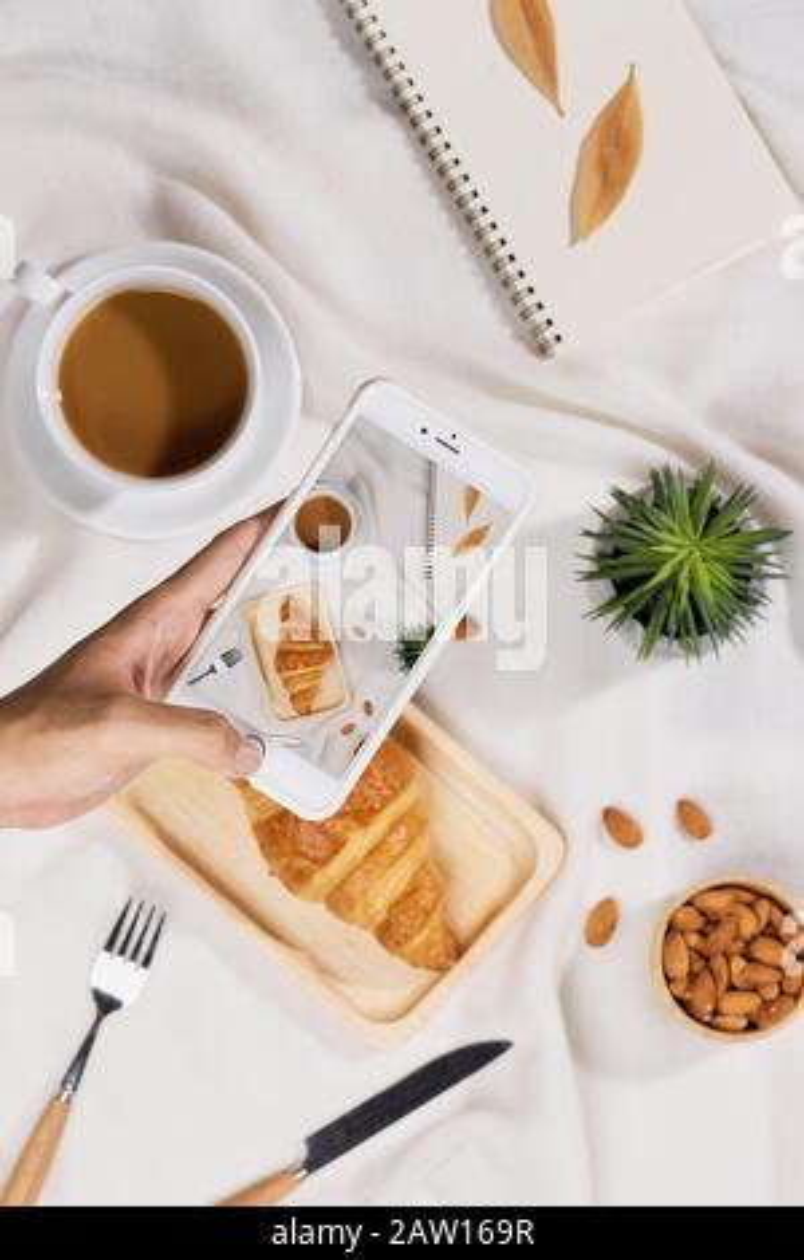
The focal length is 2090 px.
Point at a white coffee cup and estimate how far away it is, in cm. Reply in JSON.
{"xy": [79, 312], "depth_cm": 98.5}
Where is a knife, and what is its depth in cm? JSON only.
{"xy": [373, 1119], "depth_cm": 103.8}
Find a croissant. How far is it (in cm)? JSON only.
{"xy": [365, 861], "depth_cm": 100.4}
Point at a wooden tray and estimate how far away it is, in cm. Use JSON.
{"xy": [330, 947], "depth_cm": 103.7}
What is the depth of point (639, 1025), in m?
1.044
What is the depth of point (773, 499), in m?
1.017
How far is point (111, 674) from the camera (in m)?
0.993
